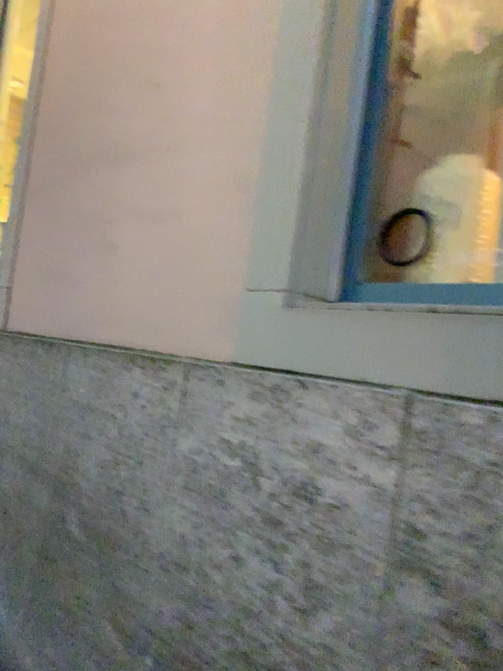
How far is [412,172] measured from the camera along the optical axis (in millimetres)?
1351

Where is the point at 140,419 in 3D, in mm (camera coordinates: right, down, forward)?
(-294, 224, 1510)

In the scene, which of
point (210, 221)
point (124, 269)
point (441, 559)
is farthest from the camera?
point (124, 269)

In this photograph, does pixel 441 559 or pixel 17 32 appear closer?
pixel 441 559

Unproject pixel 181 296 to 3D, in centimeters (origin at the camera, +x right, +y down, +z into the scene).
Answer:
(-19, -10, 150)

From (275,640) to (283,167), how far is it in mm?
1004

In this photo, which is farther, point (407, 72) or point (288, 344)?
point (407, 72)

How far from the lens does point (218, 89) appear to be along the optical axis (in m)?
1.50

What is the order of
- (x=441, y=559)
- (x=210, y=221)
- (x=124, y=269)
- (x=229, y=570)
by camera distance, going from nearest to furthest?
(x=441, y=559) < (x=229, y=570) < (x=210, y=221) < (x=124, y=269)

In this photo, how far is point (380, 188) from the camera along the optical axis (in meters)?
1.35

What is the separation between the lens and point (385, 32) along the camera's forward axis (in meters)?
1.37

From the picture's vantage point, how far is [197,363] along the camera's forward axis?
4.61ft

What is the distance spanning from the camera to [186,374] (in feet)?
4.63

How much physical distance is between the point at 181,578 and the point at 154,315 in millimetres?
678

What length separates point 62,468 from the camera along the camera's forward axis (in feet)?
5.75

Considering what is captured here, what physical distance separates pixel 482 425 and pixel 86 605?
47.3 inches

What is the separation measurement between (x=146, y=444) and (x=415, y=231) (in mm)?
849

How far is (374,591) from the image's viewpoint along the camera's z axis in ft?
3.22

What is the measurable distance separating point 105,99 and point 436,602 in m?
1.77

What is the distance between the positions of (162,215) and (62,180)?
68cm

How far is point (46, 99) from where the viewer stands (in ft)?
7.37

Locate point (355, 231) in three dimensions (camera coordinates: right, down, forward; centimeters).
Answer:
(25, -24, 133)

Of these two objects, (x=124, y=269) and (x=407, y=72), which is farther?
(x=124, y=269)
